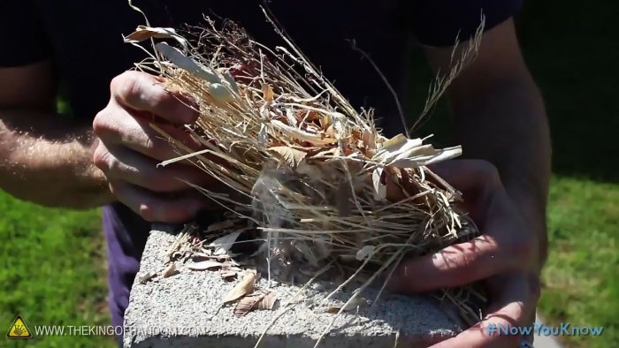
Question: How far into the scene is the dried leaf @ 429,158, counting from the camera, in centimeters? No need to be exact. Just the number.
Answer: 68

